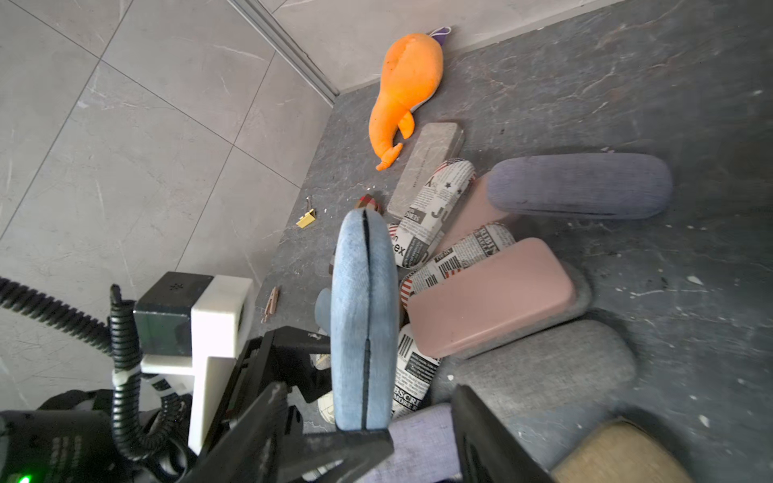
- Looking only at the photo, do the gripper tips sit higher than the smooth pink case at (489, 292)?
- no
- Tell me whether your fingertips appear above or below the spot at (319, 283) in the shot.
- below
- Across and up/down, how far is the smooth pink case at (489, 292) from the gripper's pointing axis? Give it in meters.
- right: 0.120 m, down: 0.081 m
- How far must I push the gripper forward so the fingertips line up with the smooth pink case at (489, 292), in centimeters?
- 16.6 cm
